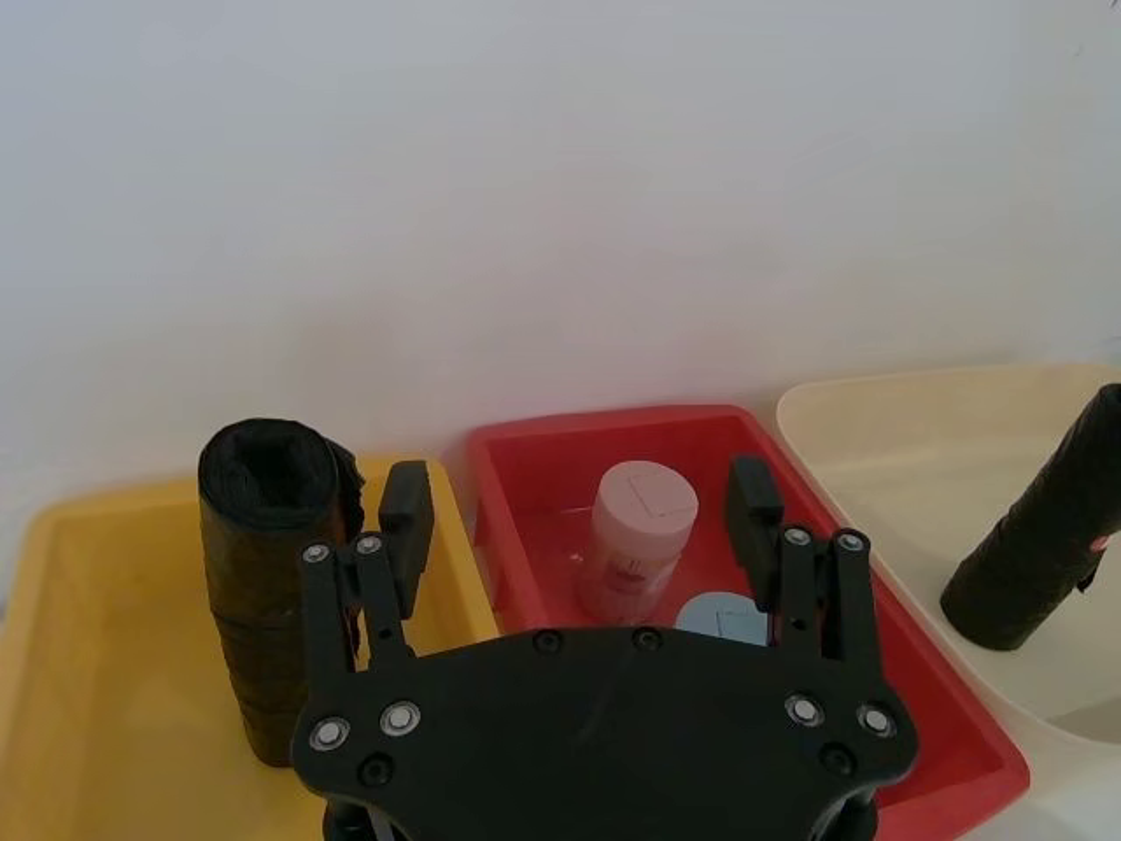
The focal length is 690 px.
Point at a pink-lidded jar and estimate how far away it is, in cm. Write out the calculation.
Location: (643, 515)
Edge pixels: (594, 530), (679, 559)
Apparent span = √((679 - 594)² + (559 - 530)²) = 90 px
Real span ≈ 4.5 cm
Depth = focal length × real span / apparent span = 690 × 4.5 / 90 = 34.5 cm
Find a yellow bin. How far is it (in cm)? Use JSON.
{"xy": [123, 740], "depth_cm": 29.7}
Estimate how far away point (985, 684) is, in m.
0.308
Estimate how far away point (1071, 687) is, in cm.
42.1
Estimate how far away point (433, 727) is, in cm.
11.2
